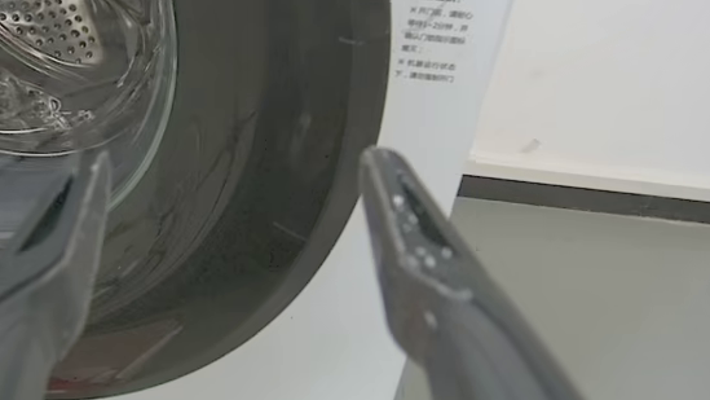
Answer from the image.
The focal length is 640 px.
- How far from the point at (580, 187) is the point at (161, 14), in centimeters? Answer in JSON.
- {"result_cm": 90.2}
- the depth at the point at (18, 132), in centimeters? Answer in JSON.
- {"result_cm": 39.0}
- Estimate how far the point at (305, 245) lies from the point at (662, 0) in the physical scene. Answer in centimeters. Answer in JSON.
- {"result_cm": 78.2}
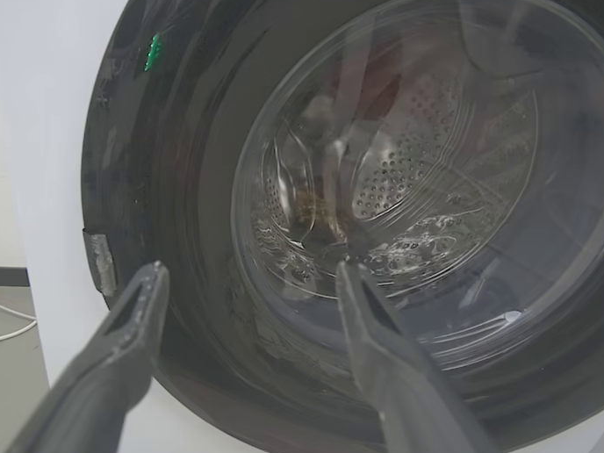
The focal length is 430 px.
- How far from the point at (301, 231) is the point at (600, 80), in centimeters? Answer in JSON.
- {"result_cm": 23.9}
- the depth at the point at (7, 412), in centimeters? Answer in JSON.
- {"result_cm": 66.6}
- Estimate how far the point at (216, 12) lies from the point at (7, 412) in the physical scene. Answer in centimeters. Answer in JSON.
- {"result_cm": 75.9}
